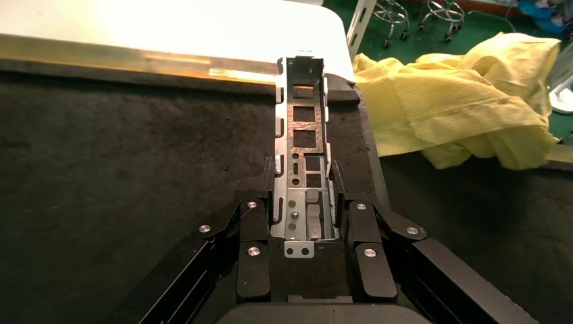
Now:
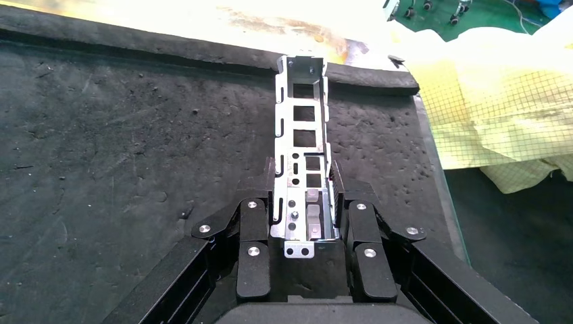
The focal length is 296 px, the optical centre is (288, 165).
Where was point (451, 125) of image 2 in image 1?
[396, 124]
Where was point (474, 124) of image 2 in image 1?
[410, 122]
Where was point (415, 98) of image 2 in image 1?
[361, 106]
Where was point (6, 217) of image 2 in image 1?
[144, 169]
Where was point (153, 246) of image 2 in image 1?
[210, 183]
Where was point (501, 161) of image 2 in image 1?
[428, 146]
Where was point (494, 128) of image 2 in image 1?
[422, 124]
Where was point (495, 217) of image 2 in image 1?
[432, 185]
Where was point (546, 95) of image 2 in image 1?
[453, 100]
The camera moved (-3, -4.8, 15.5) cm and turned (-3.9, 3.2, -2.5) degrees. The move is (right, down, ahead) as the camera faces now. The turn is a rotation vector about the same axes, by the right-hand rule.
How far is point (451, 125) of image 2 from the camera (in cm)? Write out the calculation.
In image 1: (396, 124)
Lens distortion: small
With the camera's turn undone = (396, 124) rotated by (3.9, -3.2, 2.5) degrees = (381, 109)
Shift in x = 381 - 451 = -70 px
Pixels from centre = 381 - 288 = 93 px
Depth = (focal length · move right - pixels from centre · move ahead) / shift = (296 · (-3) - 93 · 15.5) / (-70) = (-888 - 1441.5) / (-70) = -2329.5 / (-70) = 33.3 cm
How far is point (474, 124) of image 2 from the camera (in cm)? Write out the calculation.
In image 1: (410, 122)
Lens distortion: small
With the camera's turn undone = (410, 122) rotated by (3.9, -3.2, 2.5) degrees = (395, 107)
Shift in x = 395 - 474 = -79 px
Pixels from centre = 395 - 288 = 107 px
Depth = (focal length · move right - pixels from centre · move ahead) / shift = (296 · (-3) - 107 · 15.5) / (-79) = (-888 - 1658.5) / (-79) = -2546.5 / (-79) = 32.2 cm
